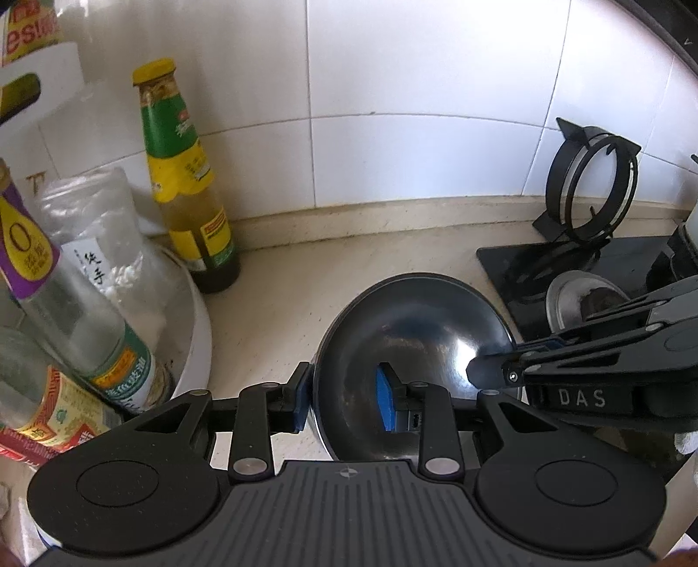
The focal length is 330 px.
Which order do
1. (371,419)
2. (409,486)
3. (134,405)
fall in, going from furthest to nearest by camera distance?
(134,405) > (371,419) > (409,486)

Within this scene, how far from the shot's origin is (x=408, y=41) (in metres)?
0.26

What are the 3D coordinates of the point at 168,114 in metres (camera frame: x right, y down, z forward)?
(-0.153, -0.153, 0.216)

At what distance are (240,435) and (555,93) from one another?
50.5cm

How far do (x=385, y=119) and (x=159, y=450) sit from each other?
372 millimetres

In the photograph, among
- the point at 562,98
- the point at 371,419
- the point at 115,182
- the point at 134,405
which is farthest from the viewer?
the point at 562,98

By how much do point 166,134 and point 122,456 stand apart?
26.6cm

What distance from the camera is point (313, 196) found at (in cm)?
40.0

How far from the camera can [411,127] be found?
1.136 feet

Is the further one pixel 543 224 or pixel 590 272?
pixel 543 224

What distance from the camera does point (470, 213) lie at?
0.45m

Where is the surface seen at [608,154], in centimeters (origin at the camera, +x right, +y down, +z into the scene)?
(45.5, -24.4, 39.2)

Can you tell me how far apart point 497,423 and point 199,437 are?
77 mm

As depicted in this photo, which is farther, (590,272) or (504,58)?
(590,272)

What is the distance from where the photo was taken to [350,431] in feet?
0.46

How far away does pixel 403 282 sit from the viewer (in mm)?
154

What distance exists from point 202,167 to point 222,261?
0.12m

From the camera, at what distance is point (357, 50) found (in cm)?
26.5

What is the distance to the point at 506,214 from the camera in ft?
1.52

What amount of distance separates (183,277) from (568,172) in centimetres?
51.0

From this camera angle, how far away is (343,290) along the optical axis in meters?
0.38

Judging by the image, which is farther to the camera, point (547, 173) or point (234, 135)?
point (547, 173)

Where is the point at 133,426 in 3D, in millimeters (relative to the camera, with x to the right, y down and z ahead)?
(-57, 35, 67)
